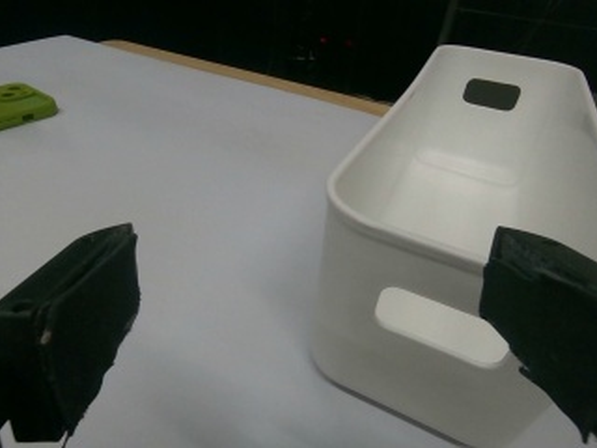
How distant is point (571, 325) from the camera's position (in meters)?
0.070

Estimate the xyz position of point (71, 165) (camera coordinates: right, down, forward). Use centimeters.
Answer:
(-17.9, -4.6, 30.6)

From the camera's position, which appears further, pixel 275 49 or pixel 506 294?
pixel 275 49

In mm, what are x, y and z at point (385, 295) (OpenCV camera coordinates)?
(48, 40, 232)

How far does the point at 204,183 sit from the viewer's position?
0.305 m

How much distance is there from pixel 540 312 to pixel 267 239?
7.64 inches

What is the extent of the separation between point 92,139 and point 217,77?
8.37 inches

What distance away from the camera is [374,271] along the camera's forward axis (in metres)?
0.129

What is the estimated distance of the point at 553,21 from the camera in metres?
1.459

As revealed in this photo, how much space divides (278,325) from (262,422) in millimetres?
50

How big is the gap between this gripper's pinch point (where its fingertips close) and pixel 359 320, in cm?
4.8

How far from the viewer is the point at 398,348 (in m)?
0.146

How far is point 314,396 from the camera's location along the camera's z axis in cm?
17.8

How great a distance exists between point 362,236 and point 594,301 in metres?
0.063

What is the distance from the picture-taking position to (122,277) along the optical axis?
0.079 m

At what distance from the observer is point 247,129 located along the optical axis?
1.279 feet

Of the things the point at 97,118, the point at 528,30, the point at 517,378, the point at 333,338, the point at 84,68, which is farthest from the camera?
the point at 528,30

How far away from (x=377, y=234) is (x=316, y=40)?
2009 mm

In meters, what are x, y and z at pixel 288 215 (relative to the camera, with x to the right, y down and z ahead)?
(-0.008, -0.006, 0.284)

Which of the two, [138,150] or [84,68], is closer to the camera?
[138,150]

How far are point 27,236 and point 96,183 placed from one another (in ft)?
0.217

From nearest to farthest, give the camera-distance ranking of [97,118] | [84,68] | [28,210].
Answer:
[28,210]
[97,118]
[84,68]

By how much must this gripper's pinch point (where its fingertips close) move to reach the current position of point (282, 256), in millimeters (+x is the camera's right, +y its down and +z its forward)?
(-10, 14, 136)

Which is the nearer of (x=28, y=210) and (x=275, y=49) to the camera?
(x=28, y=210)

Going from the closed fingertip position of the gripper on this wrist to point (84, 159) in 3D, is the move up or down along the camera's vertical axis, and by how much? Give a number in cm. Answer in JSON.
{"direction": "up", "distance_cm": 5.8}

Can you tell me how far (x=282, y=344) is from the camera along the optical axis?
0.198 meters

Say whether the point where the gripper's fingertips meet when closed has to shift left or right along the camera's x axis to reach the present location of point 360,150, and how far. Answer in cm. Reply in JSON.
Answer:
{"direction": "right", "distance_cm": 2.4}
